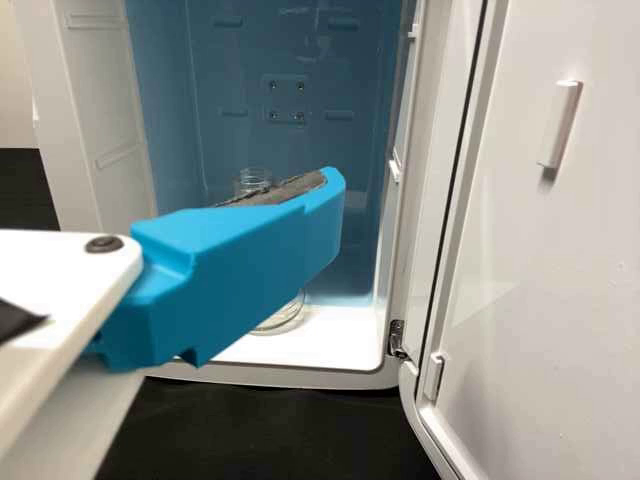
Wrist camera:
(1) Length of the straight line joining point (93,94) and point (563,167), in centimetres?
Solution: 29.6 centimetres
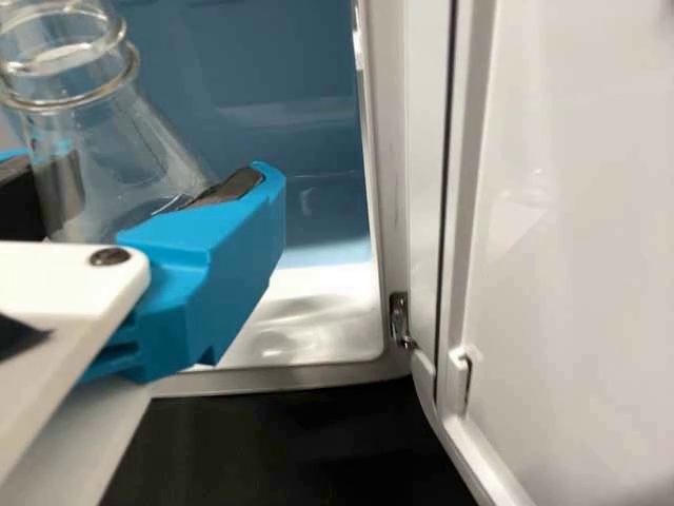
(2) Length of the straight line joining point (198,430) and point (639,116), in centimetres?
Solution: 26.5 centimetres
